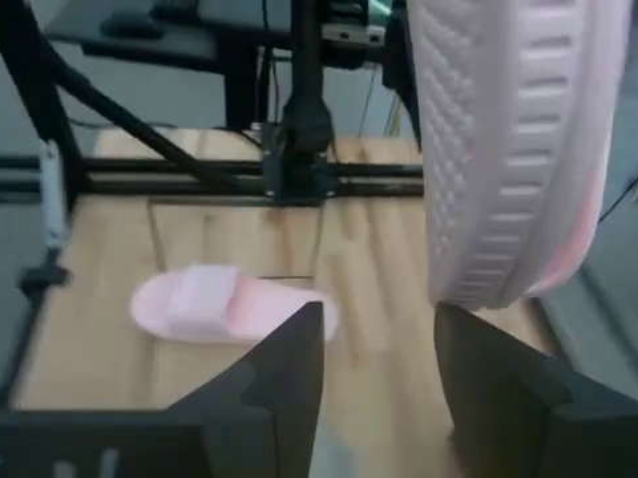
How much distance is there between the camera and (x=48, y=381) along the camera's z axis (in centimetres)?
53.6

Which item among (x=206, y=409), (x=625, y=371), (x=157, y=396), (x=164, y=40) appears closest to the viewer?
(x=206, y=409)

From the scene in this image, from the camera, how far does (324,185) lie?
786 millimetres

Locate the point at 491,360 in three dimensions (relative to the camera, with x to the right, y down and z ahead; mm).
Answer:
(31, 22, 74)

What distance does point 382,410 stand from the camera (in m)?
0.558

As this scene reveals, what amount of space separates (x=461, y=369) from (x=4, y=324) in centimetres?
68.3

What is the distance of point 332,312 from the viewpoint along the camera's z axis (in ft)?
1.875

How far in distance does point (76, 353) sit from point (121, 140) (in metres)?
0.421

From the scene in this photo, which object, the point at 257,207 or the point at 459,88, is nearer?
the point at 459,88

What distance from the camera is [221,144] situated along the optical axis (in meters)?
0.849

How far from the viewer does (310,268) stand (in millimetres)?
691

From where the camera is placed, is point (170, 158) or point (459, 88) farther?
point (170, 158)

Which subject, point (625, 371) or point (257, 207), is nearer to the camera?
point (257, 207)

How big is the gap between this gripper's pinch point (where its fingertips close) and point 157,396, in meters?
0.467

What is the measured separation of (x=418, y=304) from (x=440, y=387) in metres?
0.132

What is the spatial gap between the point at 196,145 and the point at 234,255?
0.896ft

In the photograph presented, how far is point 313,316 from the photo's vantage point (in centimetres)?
9.6

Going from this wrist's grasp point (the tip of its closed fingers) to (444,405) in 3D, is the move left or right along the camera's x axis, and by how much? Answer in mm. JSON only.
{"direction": "right", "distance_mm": 153}

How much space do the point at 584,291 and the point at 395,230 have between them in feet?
5.028

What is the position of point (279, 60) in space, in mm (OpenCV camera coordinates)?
(-86, -400, 976)

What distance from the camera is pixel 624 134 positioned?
2733mm

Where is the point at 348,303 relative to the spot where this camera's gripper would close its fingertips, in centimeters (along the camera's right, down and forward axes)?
(3.0, 7.9, 54.9)

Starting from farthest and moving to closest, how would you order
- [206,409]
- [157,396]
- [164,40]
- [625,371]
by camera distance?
[625,371]
[164,40]
[157,396]
[206,409]

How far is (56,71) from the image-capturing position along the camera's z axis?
0.575 meters

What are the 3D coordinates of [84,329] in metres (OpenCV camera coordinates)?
(-0.307, 0.120, 0.582)

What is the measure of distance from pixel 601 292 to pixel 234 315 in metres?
1.922

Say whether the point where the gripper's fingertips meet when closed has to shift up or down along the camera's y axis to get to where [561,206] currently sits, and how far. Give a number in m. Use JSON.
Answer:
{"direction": "up", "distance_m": 0.026}
